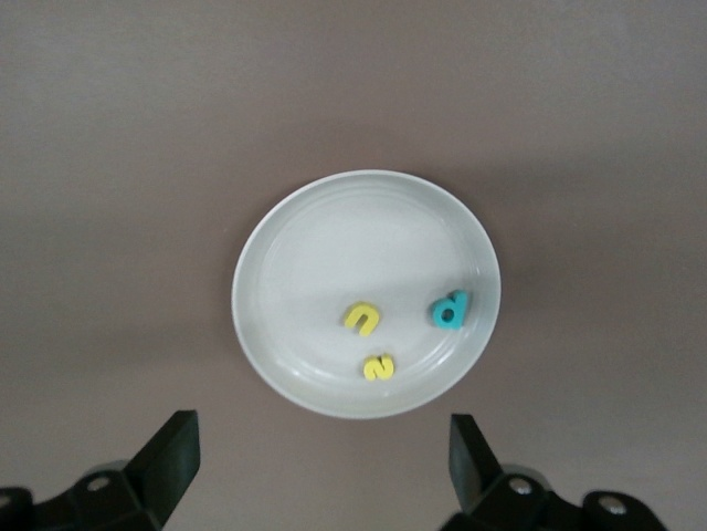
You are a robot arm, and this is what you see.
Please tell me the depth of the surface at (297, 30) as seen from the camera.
About 274 millimeters from the camera.
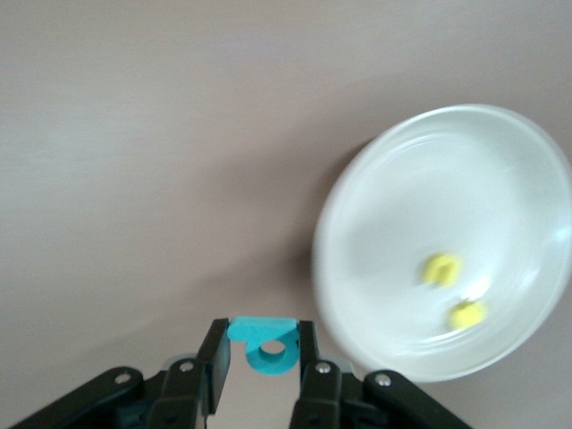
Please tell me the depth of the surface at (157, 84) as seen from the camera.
About 212 millimeters from the camera.
